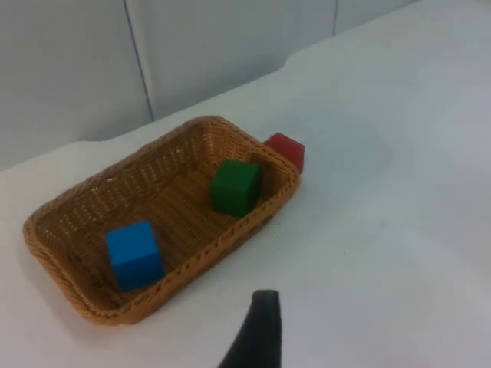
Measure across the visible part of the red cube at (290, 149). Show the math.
Real size ≈ 5.4 cm
Opposite edges: (273, 135), (303, 160)
Apparent size = √((303 - 273)² + (160 - 135)²) = 39 px
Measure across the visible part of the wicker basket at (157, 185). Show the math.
Real size ≈ 29.2 cm
Opposite edges: (60, 287), (254, 139)
Apparent size = √((254 - 60)² + (287 - 139)²) = 244 px
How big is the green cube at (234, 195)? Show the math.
Real size ≈ 6.8 cm
Opposite edges: (231, 214), (240, 162)
Apparent size = √((240 - 231)² + (214 - 162)²) = 53 px
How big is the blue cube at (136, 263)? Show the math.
Real size ≈ 6.8 cm
Opposite edges: (125, 227), (143, 285)
Apparent size = √((143 - 125)² + (285 - 227)²) = 61 px
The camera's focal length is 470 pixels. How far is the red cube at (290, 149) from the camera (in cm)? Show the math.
Depth = focal length × real size / apparent size = 470 × 5.4 / 39 = 65.1 cm
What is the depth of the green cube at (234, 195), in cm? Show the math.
Depth = focal length × real size / apparent size = 470 × 6.8 / 53 = 60.3 cm
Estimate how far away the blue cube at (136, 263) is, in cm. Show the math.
Depth = focal length × real size / apparent size = 470 × 6.8 / 61 = 52.4 cm
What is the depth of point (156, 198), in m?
0.624
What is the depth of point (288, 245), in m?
0.576
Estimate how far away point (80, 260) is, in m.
0.560
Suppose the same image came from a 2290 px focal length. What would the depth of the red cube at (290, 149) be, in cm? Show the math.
Depth = focal length × real size / apparent size = 2290 × 5.4 / 39 = 317.1 cm
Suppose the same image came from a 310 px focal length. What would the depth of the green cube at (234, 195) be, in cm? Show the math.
Depth = focal length × real size / apparent size = 310 × 6.8 / 53 = 39.8 cm
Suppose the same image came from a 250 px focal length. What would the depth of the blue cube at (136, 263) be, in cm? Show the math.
Depth = focal length × real size / apparent size = 250 × 6.8 / 61 = 27.9 cm
